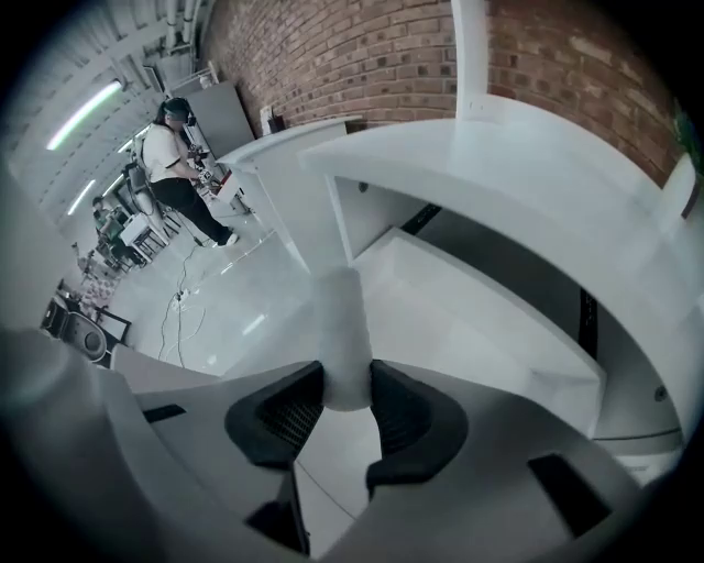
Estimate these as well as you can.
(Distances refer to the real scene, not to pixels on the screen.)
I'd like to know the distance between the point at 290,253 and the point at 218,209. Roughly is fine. Close to 215 centimetres.
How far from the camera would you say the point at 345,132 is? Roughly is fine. Approximately 62 centimetres.
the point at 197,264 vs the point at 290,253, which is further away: The point at 197,264 is farther.
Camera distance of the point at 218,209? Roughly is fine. I'd estimate 212 centimetres.
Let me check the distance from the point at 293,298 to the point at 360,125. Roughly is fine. That's roughly 99 centimetres.
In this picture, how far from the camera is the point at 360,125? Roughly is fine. I'd say 66 centimetres.
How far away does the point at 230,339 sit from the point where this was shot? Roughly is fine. Depth: 81 centimetres.
